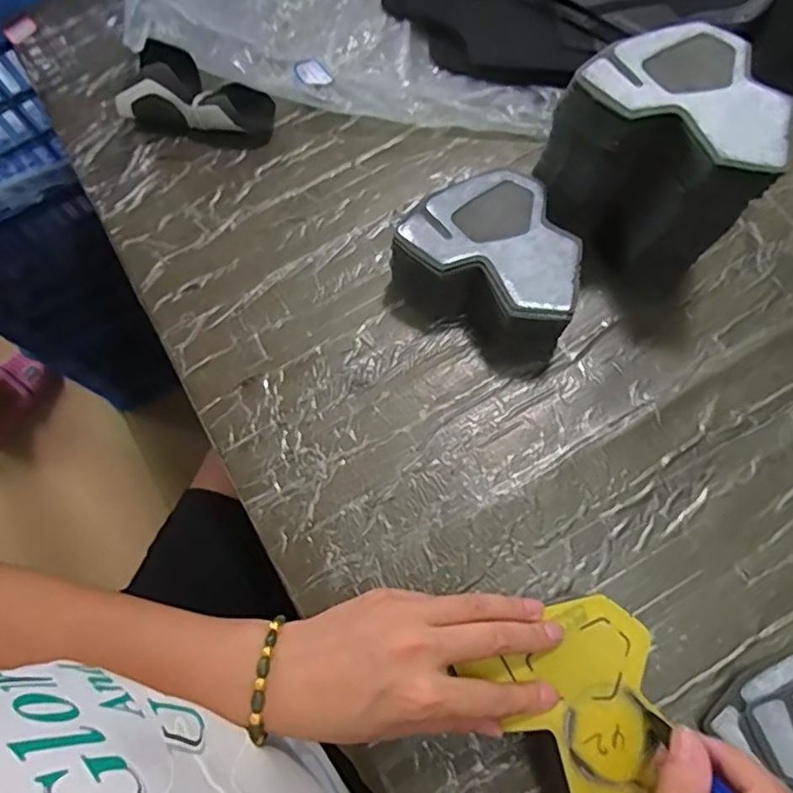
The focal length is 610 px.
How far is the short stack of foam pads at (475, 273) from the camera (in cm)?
43.5
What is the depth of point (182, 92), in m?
0.472
